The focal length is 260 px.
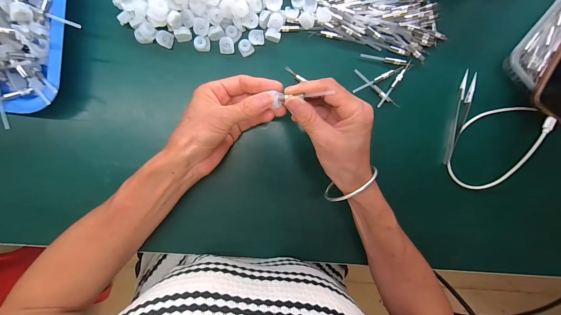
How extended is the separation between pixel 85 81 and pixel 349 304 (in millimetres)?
381

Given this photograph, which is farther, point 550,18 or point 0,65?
point 550,18

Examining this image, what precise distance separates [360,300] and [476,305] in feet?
3.610

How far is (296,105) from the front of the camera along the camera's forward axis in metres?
0.258

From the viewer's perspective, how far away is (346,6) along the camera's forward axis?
0.317 meters

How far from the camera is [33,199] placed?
0.306 m

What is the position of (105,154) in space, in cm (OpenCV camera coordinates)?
(-20.8, -0.4, 31.4)

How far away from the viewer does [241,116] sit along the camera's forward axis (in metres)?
0.260

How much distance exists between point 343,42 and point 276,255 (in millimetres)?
279

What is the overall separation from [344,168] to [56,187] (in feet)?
1.079

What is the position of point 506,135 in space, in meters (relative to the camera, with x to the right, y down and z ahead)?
(0.314, -0.030, 0.365)

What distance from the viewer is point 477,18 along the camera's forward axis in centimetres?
36.6

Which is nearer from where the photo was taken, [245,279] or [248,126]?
[245,279]

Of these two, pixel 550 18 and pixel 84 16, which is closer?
pixel 84 16

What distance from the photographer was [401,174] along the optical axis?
0.398 meters

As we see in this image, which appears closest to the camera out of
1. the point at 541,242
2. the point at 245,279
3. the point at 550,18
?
the point at 245,279

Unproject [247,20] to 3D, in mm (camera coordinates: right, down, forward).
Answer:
(-39, -159, 305)

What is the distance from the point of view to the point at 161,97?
31.0 cm

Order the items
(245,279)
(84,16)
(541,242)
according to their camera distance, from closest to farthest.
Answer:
(245,279)
(84,16)
(541,242)

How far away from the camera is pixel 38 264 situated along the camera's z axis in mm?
259

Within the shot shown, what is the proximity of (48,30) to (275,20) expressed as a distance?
0.781ft

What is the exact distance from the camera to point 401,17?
0.319m

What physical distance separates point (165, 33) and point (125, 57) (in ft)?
0.187
